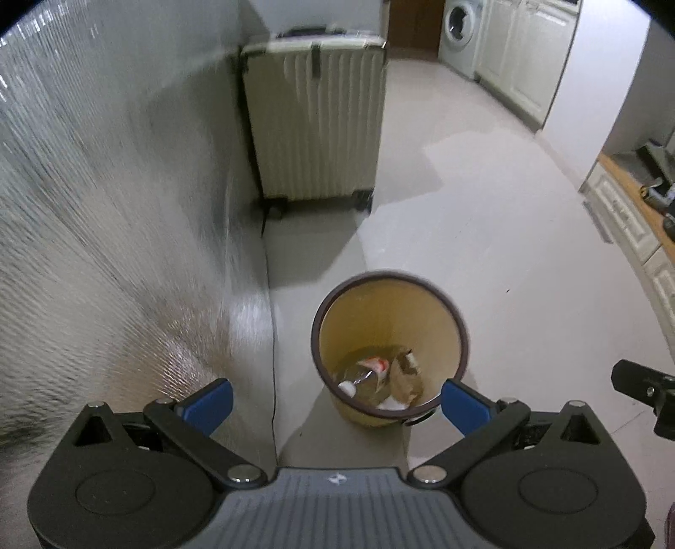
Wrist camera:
The real-world distance between the point at <468, 179> and the point at <374, 288> is approximately 33 in.
As far as I can tell, the point at <374, 288> is 22 in from the camera.
The point at <578, 150> appears at a camera distance of 41 in.
